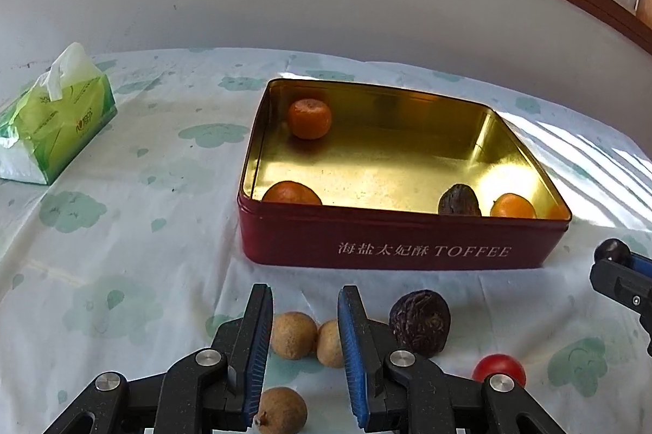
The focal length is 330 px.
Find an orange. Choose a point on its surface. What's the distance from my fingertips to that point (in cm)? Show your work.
Where the fingertips would meet: pixel (303, 294), depth ≈ 13.1 cm
Orange: pixel (308, 118), depth ≈ 29.5 cm
Forward = object depth − fingertip depth = 29.5 − 13.1 = 16.4 cm
Right of the fingertips ≈ 0.4 cm
Down from the fingertips ≈ -11.5 cm
Distance = √(forward² + right² + down²) = √(16.4² + 0.4² + (-11.5)²) = 20.0 cm
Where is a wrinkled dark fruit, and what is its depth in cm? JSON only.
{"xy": [420, 313], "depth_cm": 15.7}
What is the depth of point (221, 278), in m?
0.20
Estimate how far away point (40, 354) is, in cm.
13.9
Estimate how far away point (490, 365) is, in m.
0.14
